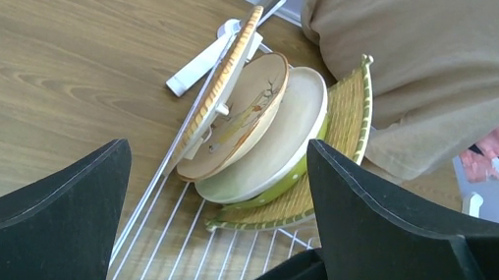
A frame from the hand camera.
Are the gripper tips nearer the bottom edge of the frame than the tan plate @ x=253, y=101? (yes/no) Yes.
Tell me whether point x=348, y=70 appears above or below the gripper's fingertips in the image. Above.
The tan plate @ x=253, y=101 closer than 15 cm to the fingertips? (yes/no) No.
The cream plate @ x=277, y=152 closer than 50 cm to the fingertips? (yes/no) Yes.
